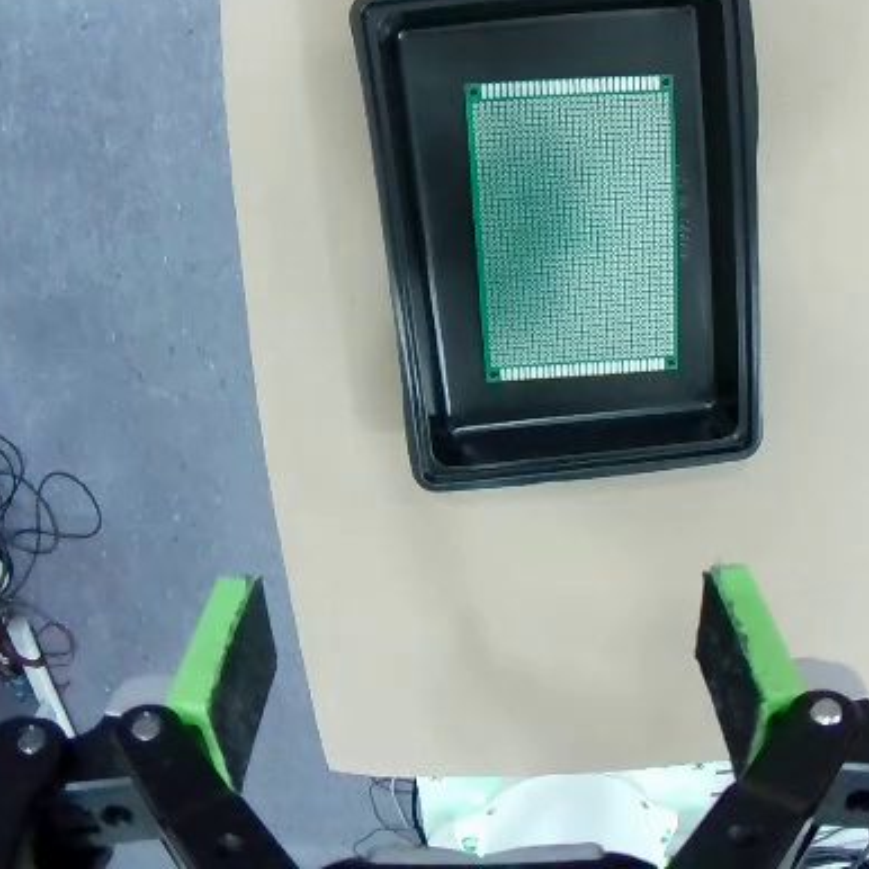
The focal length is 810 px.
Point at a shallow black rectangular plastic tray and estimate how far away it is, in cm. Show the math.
Position in the image: (672, 19)
Edge pixels: (386, 240), (756, 205)
Apparent size = √((756 - 386)² + (240 - 205)²) = 372 px
Actual size ≈ 13.4 cm
Distance from the camera = focal length × actual size / apparent size = 810 × 13.4 / 372 = 29.2 cm
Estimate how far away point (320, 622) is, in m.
0.38
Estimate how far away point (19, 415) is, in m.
1.31
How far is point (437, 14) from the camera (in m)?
0.28
